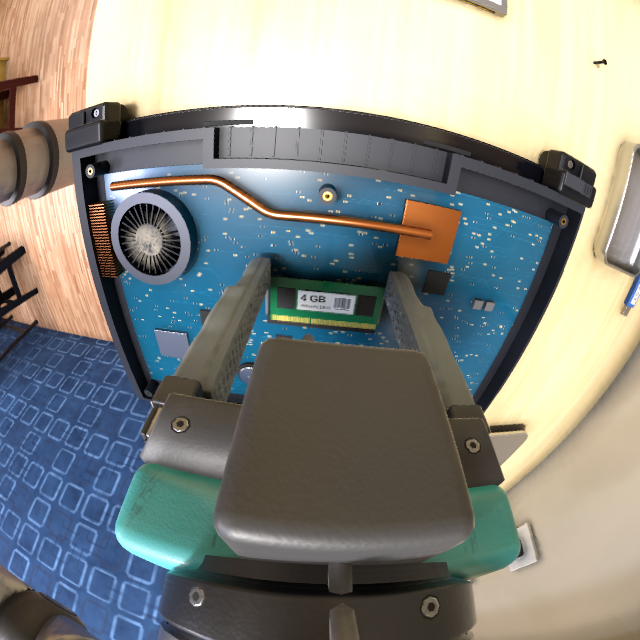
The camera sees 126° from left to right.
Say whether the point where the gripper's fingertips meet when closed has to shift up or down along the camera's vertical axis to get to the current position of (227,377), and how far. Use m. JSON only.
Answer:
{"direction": "down", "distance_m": 0.045}

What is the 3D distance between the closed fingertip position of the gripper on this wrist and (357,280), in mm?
21

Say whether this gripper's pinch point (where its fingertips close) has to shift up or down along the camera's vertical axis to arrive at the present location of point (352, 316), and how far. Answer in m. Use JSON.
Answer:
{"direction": "down", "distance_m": 0.023}

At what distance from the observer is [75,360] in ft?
4.064

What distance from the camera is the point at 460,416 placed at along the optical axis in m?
0.076

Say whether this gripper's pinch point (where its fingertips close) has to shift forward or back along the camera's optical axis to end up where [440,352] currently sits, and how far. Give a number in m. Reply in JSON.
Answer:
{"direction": "back", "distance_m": 0.064}

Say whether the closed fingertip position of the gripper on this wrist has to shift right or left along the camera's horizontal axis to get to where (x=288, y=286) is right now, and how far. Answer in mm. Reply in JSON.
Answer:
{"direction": "left", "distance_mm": 24}

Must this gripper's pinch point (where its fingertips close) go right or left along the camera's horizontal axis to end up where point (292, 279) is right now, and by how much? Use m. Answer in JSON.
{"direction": "left", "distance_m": 0.021}

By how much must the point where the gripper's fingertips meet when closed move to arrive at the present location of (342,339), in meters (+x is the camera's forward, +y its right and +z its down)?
(0.037, 0.011, 0.039)

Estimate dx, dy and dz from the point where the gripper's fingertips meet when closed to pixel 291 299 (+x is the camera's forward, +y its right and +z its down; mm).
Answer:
(6, -22, 13)

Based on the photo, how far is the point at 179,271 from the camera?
0.166 meters

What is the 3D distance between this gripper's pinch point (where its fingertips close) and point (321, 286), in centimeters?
0.7

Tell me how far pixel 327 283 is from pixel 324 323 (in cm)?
2.8

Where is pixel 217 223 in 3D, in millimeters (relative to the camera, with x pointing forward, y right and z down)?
(159, -61, -57)

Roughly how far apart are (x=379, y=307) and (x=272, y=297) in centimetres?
6.5

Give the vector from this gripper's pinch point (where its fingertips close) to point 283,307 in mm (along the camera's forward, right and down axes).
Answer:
(9, -27, 17)

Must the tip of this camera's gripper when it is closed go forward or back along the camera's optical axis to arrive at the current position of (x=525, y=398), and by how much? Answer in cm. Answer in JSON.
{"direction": "forward", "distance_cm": 9.9}

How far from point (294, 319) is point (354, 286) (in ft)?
0.142

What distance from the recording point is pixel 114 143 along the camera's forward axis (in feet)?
0.379

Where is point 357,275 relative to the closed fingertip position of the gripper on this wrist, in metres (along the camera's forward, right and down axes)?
(0.009, 0.018, -0.002)
